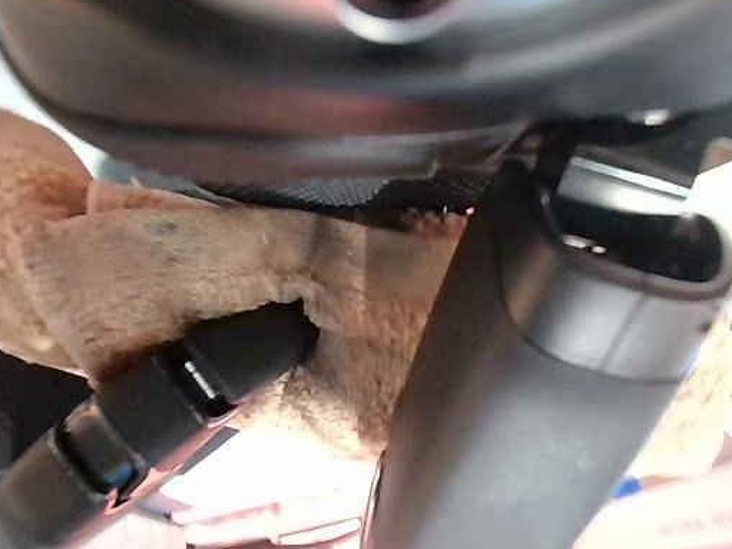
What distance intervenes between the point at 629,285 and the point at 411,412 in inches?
1.82

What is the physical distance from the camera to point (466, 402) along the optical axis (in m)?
0.071

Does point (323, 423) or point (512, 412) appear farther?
point (323, 423)

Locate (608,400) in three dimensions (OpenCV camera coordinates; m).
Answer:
(0.037, 0.019, 0.064)

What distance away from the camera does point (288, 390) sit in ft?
0.361

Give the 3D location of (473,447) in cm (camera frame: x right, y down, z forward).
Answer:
(1.9, 3.0, 7.2)

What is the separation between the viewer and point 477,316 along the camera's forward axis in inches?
2.72

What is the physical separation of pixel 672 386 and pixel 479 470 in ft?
0.111

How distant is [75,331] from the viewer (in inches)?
3.93

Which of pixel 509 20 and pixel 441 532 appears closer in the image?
pixel 509 20

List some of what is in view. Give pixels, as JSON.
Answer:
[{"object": "cloth", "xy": [20, 250]}]

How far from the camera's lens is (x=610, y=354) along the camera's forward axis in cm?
6.1

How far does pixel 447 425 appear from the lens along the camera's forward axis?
2.94 inches

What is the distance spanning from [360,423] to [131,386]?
0.175ft

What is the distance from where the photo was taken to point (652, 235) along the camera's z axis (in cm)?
6.3

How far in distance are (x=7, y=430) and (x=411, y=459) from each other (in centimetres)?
14.8

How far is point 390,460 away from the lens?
9.2 cm

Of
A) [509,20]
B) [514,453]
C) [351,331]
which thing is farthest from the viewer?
[351,331]
